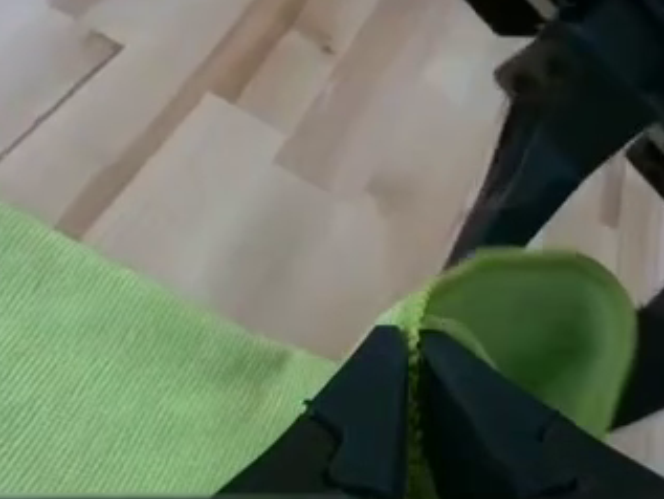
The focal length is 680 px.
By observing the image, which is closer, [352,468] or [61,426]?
[352,468]

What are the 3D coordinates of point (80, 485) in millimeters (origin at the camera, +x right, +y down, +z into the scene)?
(-75, 71, 206)

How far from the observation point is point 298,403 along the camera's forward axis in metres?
0.245

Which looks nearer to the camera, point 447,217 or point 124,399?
point 124,399

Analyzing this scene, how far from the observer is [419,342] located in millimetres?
99

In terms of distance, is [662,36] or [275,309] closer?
[662,36]

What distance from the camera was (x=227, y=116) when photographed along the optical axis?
313mm

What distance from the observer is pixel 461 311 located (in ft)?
0.404

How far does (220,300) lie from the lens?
0.846 ft

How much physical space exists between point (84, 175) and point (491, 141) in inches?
8.43

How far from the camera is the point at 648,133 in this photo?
174 millimetres

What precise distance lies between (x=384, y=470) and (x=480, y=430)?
13 millimetres

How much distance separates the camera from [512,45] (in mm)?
432

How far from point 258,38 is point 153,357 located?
0.618 ft

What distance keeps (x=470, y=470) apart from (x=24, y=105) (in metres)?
0.262

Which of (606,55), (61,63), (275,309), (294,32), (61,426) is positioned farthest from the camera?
(294,32)

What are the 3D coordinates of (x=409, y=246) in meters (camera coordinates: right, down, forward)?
(0.035, -0.002, 0.307)

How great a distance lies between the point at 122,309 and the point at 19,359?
3.7 centimetres

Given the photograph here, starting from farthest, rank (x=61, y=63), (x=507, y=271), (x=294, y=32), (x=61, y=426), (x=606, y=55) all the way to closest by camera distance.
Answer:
(x=294, y=32)
(x=61, y=63)
(x=61, y=426)
(x=606, y=55)
(x=507, y=271)

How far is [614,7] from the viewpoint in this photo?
154 millimetres

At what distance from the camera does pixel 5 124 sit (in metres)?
0.269

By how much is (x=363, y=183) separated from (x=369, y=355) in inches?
9.05

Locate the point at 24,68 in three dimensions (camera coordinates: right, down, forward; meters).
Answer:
(-0.130, -0.077, 0.288)
